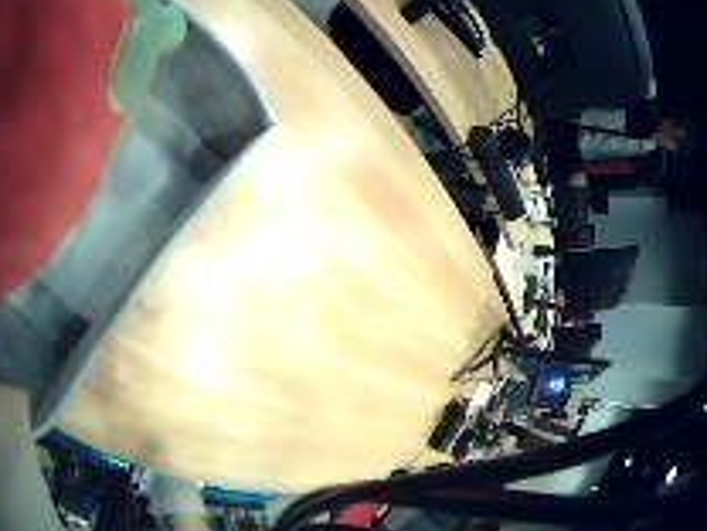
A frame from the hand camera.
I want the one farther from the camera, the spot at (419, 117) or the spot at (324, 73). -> the spot at (419, 117)
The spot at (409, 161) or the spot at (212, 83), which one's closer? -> the spot at (212, 83)
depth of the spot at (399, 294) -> 0.524 m
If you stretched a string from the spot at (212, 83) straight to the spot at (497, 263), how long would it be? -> 1.067 m
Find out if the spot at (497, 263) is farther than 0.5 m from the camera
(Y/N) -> Y
